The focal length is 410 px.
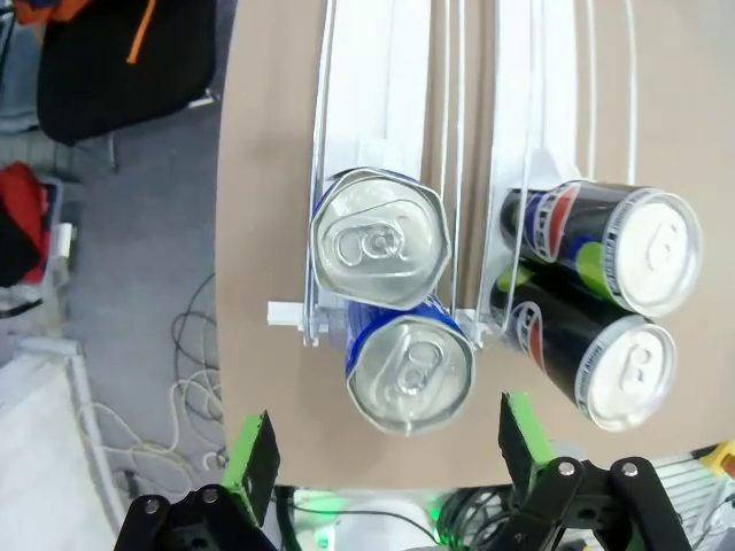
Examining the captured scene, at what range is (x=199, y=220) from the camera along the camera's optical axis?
46.34 inches

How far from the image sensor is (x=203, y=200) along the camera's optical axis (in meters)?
1.164

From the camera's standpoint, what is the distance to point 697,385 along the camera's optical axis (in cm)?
35.3

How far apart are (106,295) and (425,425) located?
1.403 meters

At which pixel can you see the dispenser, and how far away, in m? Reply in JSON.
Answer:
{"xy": [391, 80], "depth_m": 0.256}

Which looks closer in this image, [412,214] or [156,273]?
[412,214]

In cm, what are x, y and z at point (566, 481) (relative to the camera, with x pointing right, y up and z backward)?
(4.7, -4.6, -8.8)

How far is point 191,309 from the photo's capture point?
124.0cm

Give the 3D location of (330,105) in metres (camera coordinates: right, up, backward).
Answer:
(-0.031, 0.128, -0.258)

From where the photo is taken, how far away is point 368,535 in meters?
0.460

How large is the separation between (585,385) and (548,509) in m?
0.103

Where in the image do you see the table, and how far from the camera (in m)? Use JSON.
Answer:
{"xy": [678, 103], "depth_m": 0.273}

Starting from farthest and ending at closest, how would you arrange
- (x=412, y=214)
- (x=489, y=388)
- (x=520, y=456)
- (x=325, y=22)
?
(x=489, y=388) → (x=325, y=22) → (x=412, y=214) → (x=520, y=456)

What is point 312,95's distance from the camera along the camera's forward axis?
0.259 meters

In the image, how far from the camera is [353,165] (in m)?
0.269

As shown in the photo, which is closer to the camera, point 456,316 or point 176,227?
point 456,316

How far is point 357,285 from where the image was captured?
144mm

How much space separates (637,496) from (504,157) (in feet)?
0.812

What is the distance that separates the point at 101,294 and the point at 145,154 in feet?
1.624
